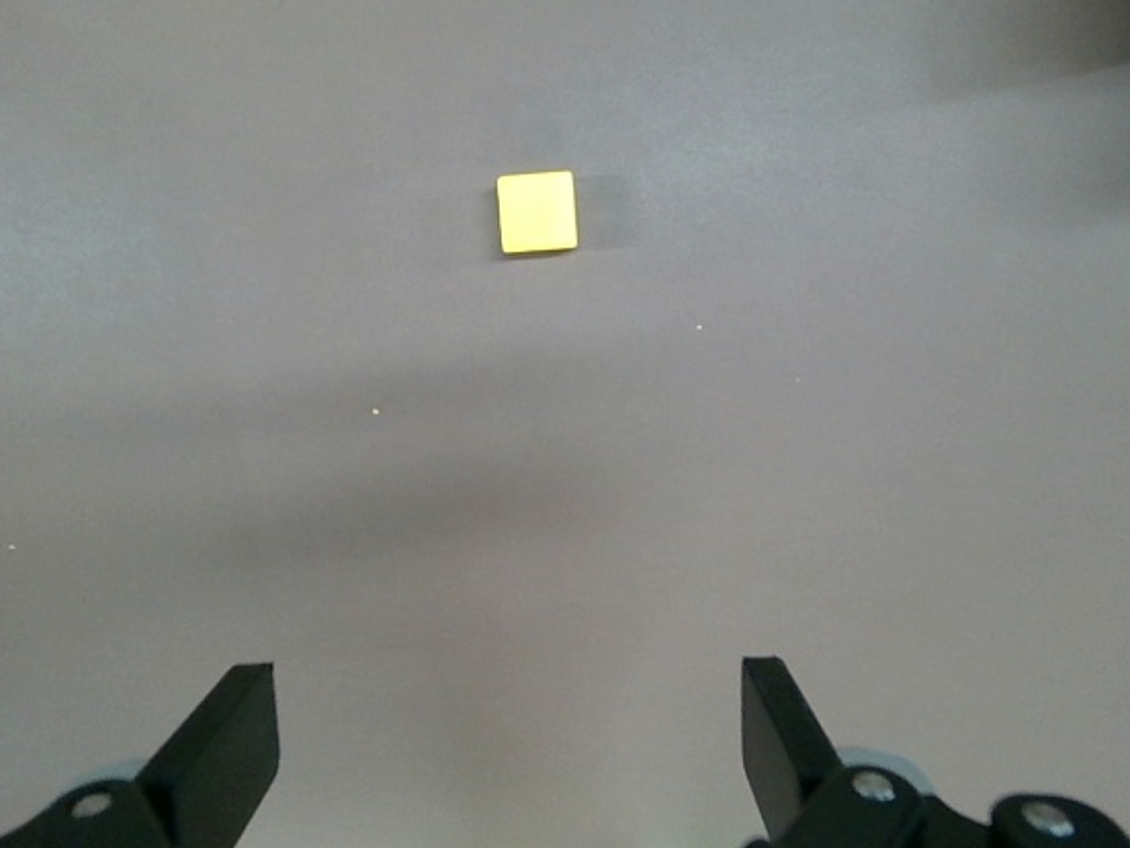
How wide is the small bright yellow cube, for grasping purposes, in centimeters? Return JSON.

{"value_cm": 5}

